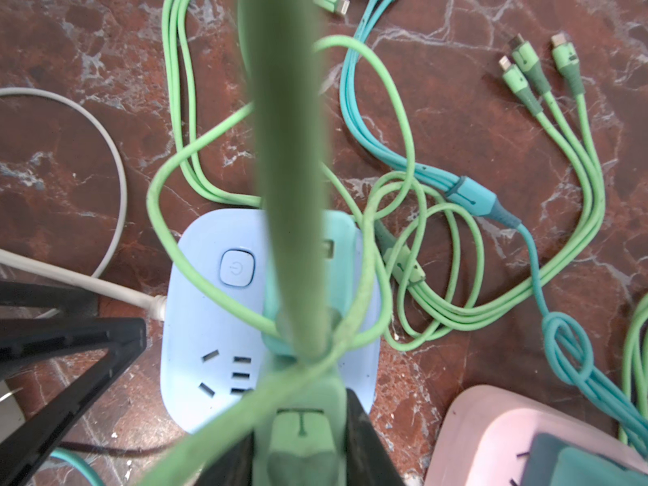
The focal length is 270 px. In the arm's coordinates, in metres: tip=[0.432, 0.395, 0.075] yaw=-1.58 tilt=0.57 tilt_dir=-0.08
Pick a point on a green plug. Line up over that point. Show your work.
Green plug: at (565, 56)
Going straight down, the gripper lands at: (291, 401)
Gap right in the image ≈ 0.171 m
Gap up in the image ≈ 0.166 m
Image right, in the arm's axes = (cos(yaw), sin(yaw)) = (cos(-1.58), sin(-1.58)) = (-0.009, -1.000)
Image up, in the arm's axes = (-sin(yaw), cos(yaw)) = (1.000, -0.009)
Move = gap right * image right + gap up * image up = 0.171 * (-0.009, -1.000) + 0.166 * (1.000, -0.009) = (0.164, -0.172) m
New position = tip + move = (0.432, 0.395) + (0.164, -0.172) = (0.596, 0.223) m
Length of the move = sqrt(0.164^2 + (-0.172)^2) = 0.238 m
Lined up before moving (within 0.02 m)? 0.238 >= 0.02, so no
